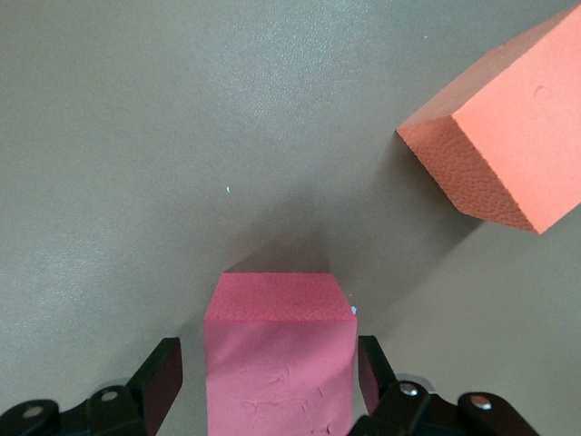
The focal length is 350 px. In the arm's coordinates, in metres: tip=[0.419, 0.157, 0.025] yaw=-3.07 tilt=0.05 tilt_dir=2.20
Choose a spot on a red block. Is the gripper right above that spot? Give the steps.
Red block: at (277, 363)
Going straight down, the gripper lands at: (269, 347)
Error right in the picture ≈ 0.004 m
Error up in the picture ≈ 0.011 m, ignoring height (the point only appears below the landing spot because of the viewpoint)
Picture right, in the arm's axes = (cos(yaw), sin(yaw)) = (cos(-3.07), sin(-3.07)) = (-0.997, -0.072)
Picture up, in the arm's axes = (-sin(yaw), cos(yaw)) = (0.072, -0.997)
Move = error right × picture right + error up × picture up = 0.004 × (-0.997, -0.072) + 0.011 × (0.072, -0.997) = (-0.003, -0.011) m
Target = tip + move = (0.419, 0.157) + (-0.003, -0.011) = (0.416, 0.146) m
Distance to move = √((-0.003)² + (-0.011)²) = 0.011 m
Lined up (within 0.02 m)? 0.011 < 0.02, so yes
